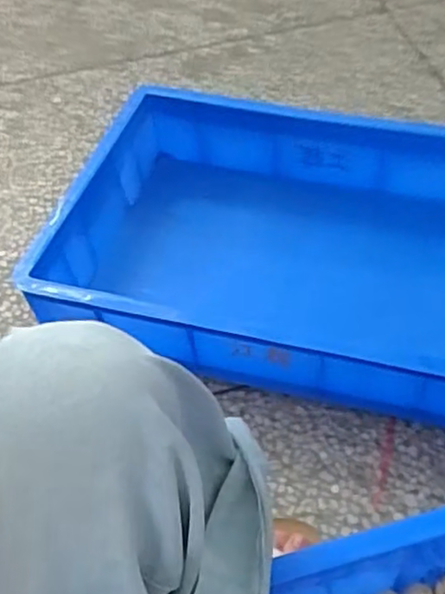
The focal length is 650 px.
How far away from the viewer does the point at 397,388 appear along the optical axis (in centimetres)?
70.0

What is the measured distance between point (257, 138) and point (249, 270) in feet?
0.635

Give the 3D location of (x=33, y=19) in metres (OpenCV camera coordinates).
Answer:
(-0.366, -0.532, 1.426)

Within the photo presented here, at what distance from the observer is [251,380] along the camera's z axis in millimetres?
779

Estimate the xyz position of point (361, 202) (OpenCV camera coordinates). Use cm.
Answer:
(20.6, -13.2, 97.6)

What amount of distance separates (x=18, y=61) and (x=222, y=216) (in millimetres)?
588

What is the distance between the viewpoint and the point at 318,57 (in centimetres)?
127.4

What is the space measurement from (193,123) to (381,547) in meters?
0.731

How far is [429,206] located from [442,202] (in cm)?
2.0

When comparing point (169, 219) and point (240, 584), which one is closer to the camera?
point (240, 584)

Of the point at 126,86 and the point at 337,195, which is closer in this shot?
the point at 337,195

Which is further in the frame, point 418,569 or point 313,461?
point 313,461

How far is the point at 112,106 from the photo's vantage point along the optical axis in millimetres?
1219

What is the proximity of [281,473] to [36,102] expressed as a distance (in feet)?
2.773

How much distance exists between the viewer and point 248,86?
1250 mm

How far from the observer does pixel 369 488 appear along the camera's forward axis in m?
0.704

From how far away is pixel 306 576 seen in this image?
441mm

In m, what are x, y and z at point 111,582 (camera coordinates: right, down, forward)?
(-0.054, 0.139, 0.304)

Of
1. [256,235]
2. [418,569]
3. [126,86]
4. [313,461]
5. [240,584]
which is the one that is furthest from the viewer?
[126,86]

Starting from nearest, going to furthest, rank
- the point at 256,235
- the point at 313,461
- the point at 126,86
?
the point at 313,461, the point at 256,235, the point at 126,86

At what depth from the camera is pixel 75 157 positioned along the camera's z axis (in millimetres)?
1128

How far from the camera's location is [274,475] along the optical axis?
72.4cm

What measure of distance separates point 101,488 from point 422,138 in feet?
2.546
